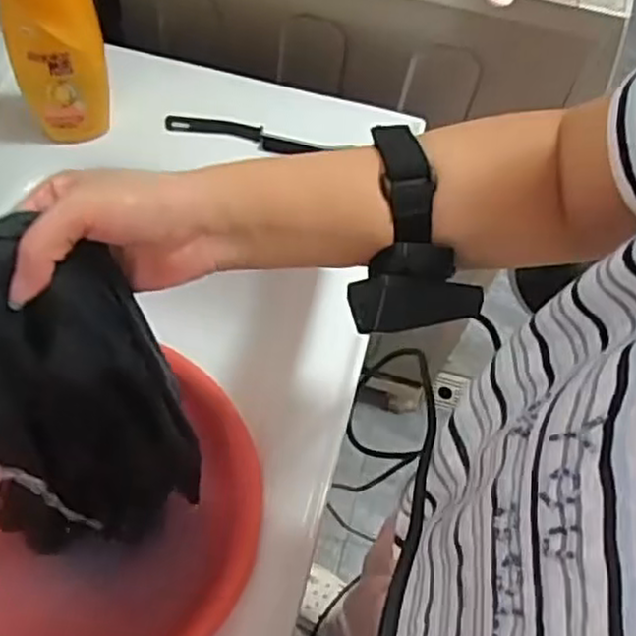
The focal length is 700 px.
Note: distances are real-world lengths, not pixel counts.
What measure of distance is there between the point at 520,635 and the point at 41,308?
25.9 centimetres

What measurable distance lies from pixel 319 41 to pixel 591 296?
65.2 cm

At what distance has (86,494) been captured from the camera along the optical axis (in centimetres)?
51.8

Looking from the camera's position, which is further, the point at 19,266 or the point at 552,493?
the point at 19,266

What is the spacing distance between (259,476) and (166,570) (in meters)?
0.114

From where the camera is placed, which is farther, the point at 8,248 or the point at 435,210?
the point at 435,210

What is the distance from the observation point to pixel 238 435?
0.619 m

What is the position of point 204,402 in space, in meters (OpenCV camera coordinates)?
(-0.104, 0.078, 0.627)

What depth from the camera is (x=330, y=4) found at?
81.4 cm

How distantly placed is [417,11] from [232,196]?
543mm

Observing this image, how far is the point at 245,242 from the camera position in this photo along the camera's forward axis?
1.223ft

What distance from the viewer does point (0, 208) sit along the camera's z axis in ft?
2.433

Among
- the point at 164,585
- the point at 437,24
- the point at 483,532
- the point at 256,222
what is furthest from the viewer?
the point at 437,24

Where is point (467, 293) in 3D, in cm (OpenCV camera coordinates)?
(8.1, -1.3, 40.1)

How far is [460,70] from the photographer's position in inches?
32.72

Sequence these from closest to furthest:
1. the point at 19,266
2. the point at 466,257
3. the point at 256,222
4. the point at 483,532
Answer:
the point at 483,532 < the point at 19,266 < the point at 256,222 < the point at 466,257

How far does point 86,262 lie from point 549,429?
0.770 feet

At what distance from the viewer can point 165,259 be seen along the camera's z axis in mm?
368

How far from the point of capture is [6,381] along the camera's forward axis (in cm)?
36.0

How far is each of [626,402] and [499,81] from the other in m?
0.655

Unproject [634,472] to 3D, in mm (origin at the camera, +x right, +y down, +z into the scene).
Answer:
(96, 48, 225)

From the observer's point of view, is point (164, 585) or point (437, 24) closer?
point (164, 585)

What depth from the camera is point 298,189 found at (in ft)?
1.213
